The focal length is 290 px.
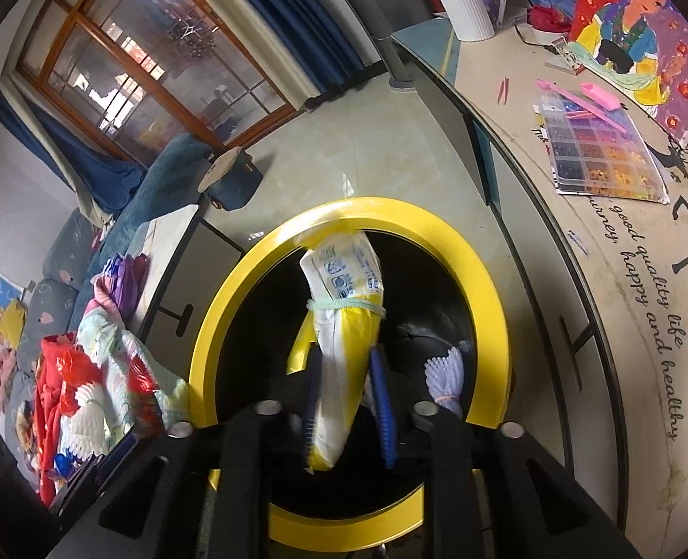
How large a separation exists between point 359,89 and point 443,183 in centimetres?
111.5

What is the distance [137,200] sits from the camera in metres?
1.389

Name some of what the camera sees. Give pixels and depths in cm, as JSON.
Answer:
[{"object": "round yellow-rimmed black bin", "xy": [483, 302], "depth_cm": 14.1}, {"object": "banded yellow-and-white pouch", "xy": [342, 330], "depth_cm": 11.3}]

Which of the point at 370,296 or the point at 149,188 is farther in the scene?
the point at 149,188

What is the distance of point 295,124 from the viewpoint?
5.594 ft

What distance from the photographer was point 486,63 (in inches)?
14.58

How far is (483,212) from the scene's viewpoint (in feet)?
2.402

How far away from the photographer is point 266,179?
149.9 centimetres

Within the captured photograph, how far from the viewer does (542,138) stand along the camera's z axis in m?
0.250

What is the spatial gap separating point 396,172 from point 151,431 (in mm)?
1028

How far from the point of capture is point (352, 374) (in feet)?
0.358

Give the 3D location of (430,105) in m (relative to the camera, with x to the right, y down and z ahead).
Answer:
(0.268, -0.541, 0.747)

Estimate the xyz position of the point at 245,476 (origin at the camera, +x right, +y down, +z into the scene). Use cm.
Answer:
(-2.2, 4.3, 5.0)

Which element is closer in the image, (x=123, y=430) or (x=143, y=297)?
(x=123, y=430)

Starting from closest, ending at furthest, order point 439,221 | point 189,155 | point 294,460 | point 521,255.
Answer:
point 294,460
point 439,221
point 521,255
point 189,155

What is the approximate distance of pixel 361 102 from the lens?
1419 millimetres

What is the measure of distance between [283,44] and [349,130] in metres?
0.702

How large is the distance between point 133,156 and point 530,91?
9.432ft
